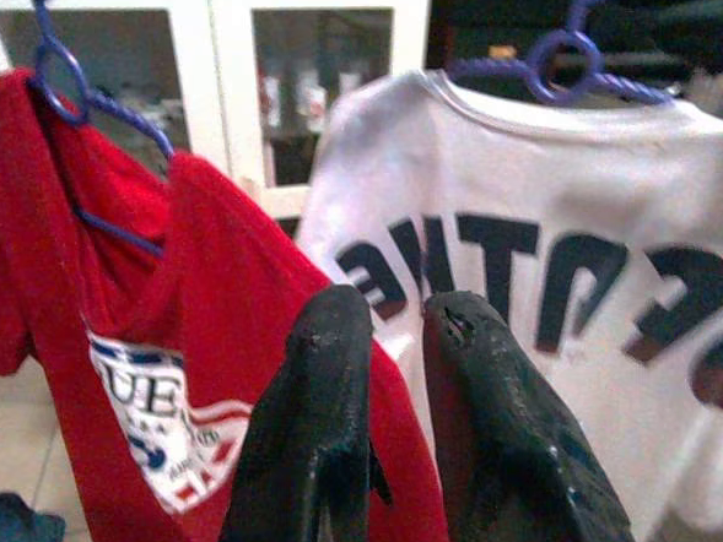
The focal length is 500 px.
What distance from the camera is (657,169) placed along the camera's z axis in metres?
0.319

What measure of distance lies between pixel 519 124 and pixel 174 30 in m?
0.652

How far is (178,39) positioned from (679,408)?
819mm

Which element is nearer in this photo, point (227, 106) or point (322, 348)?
point (322, 348)

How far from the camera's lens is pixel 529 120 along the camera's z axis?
0.342 m

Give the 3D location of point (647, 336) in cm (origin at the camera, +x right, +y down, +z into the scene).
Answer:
(21.4, 4.9, 37.4)

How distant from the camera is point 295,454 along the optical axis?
0.061 metres

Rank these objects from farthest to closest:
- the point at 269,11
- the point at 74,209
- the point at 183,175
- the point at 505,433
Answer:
the point at 269,11
the point at 74,209
the point at 183,175
the point at 505,433

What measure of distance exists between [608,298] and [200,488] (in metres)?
0.336

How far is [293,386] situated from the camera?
2.68 inches

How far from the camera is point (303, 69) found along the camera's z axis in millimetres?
901

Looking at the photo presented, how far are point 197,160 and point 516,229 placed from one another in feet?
0.827

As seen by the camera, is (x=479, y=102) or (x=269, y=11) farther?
(x=269, y=11)

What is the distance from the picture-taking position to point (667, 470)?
1.334 ft

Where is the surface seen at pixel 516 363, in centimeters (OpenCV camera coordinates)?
(2.1, 1.3, 7.0)

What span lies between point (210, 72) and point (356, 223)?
21.07 inches

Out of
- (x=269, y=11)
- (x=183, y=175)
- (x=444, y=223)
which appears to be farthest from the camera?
(x=269, y=11)

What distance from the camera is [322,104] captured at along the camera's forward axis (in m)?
0.934

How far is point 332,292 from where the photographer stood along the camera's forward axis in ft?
0.300

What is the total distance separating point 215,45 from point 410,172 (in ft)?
1.850

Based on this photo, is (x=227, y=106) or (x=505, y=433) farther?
(x=227, y=106)

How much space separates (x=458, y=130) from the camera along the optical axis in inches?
14.60

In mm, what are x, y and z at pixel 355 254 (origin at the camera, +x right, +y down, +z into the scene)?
(-6, -15, 457)
